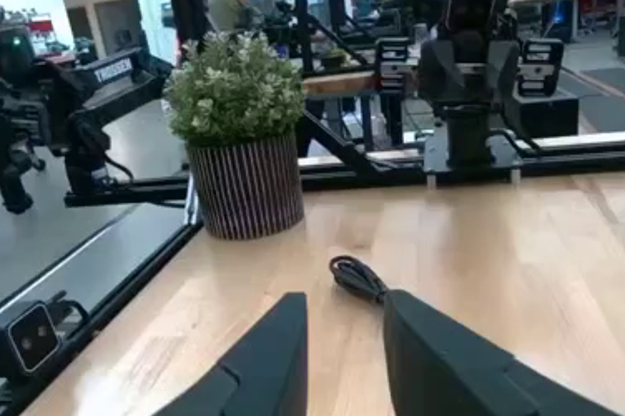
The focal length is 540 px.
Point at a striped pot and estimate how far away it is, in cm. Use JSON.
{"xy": [246, 175], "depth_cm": 59.2}
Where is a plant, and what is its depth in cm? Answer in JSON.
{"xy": [235, 92], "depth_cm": 56.3}
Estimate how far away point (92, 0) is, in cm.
484.0
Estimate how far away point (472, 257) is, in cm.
49.6
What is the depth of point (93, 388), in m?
0.394
